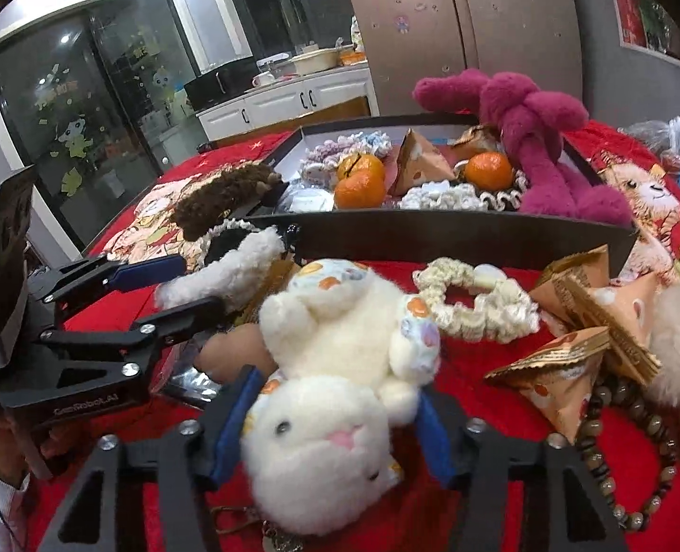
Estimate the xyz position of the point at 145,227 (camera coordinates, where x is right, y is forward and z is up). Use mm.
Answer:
(-286, 358, 75)

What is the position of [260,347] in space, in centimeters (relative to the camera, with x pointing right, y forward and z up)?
(-3.5, 12.4, -3.2)

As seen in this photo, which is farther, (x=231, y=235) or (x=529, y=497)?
(x=231, y=235)

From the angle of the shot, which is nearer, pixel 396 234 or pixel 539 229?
pixel 539 229

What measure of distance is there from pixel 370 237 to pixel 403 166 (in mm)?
79

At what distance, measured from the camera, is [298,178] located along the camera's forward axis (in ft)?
0.978

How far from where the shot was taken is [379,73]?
978 mm

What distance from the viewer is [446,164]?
0.200 metres

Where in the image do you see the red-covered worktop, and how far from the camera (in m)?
[424,532], 0.076 m

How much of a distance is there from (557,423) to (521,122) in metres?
0.206

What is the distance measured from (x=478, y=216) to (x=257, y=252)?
119mm

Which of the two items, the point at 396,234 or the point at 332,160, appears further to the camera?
the point at 332,160

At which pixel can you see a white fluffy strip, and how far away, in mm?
(228, 271), 141 mm

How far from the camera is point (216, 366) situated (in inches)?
4.84

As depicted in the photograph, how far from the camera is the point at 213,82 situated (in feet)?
4.985

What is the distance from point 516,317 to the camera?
0.115 metres

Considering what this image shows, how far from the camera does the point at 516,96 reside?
16.8cm

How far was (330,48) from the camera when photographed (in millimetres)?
1393

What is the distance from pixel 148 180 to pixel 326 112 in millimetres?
1658

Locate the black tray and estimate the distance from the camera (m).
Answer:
(436, 240), 0.165 m
